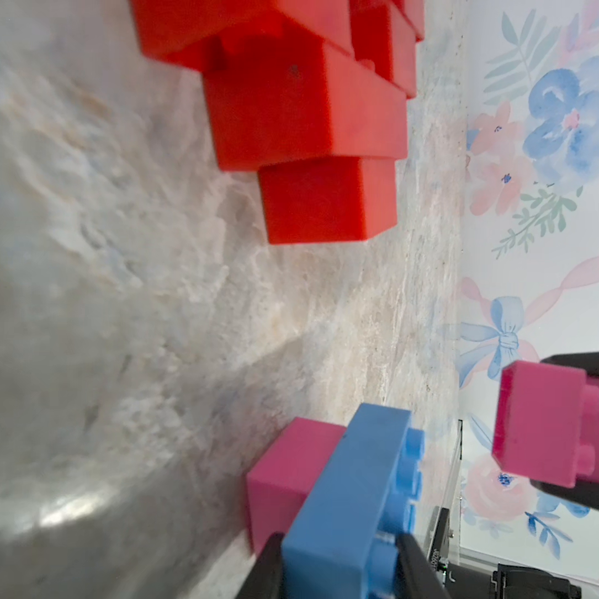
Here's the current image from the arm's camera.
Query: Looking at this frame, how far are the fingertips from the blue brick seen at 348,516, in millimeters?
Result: 16 millimeters
